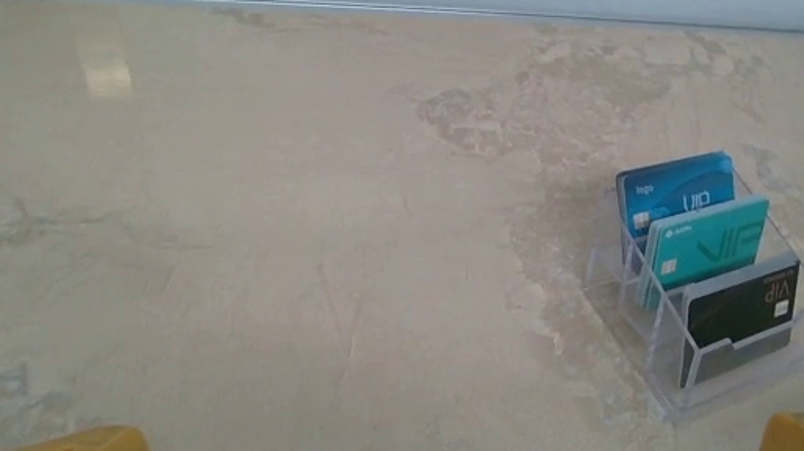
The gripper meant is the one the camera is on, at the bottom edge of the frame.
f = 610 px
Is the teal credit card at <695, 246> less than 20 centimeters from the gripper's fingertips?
No
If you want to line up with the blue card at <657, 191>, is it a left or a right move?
Right
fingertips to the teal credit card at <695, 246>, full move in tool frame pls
5.5 inches to the right / 3.6 inches down / 9.3 inches forward
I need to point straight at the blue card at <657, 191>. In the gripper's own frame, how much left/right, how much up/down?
4.7 inches to the right / 2.5 inches down
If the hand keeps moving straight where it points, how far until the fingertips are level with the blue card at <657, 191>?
9.9 inches
